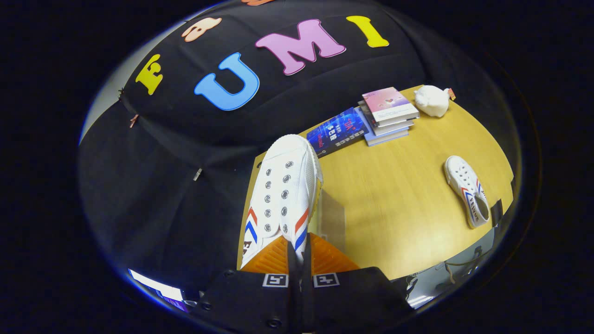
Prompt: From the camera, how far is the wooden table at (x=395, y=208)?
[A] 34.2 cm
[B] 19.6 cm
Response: [A] 34.2 cm

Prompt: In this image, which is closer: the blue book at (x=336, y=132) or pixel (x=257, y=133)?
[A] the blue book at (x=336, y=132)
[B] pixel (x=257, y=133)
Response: [A] the blue book at (x=336, y=132)

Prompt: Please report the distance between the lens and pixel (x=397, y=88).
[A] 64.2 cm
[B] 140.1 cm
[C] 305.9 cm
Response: [A] 64.2 cm

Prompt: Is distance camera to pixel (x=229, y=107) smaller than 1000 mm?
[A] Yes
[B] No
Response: [A] Yes

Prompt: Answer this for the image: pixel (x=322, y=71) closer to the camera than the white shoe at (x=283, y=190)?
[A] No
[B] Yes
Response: [A] No

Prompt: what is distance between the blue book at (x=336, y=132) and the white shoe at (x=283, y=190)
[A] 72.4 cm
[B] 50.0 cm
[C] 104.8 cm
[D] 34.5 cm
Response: [B] 50.0 cm

